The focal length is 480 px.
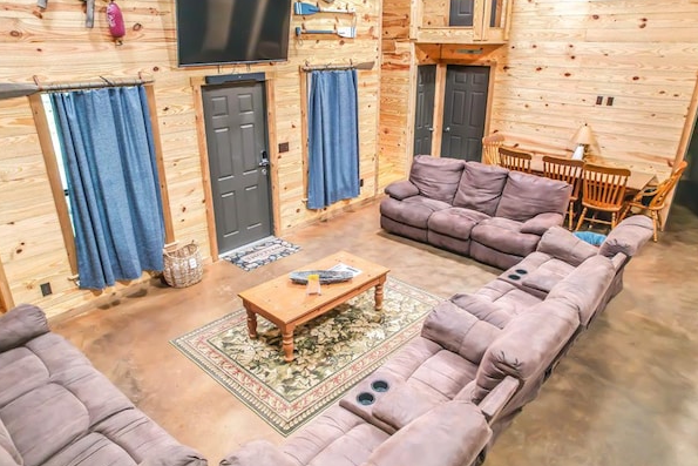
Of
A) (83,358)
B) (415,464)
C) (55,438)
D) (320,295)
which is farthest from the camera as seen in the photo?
(320,295)

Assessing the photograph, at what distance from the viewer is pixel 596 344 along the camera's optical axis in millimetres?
3762

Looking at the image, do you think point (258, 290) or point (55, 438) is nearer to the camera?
point (55, 438)

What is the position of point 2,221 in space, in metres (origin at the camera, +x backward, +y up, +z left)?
(-3.61, 0.09, 2.59)

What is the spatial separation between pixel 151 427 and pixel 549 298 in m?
2.31

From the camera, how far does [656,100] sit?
573cm

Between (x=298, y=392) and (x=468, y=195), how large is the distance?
10.6 ft

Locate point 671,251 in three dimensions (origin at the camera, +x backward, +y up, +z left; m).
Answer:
(-5.38, -0.21, -3.64)

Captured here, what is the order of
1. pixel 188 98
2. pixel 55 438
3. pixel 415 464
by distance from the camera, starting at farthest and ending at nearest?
1. pixel 188 98
2. pixel 55 438
3. pixel 415 464

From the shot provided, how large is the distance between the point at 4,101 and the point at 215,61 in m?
1.73

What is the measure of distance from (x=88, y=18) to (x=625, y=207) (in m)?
5.91

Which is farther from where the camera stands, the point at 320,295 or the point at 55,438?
the point at 320,295

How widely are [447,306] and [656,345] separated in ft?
6.33

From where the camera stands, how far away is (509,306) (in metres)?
3.47

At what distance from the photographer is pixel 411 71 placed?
7.10 metres

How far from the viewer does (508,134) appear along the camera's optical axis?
23.3 feet

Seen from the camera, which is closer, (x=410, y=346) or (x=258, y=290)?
(x=410, y=346)

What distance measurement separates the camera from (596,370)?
346cm

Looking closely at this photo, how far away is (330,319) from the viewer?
4078 millimetres

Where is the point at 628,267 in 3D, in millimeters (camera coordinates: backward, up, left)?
(-5059, -361, -2962)

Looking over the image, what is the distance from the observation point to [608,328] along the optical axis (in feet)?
13.0

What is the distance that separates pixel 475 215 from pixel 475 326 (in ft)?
8.52

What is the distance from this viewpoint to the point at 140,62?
4.07m
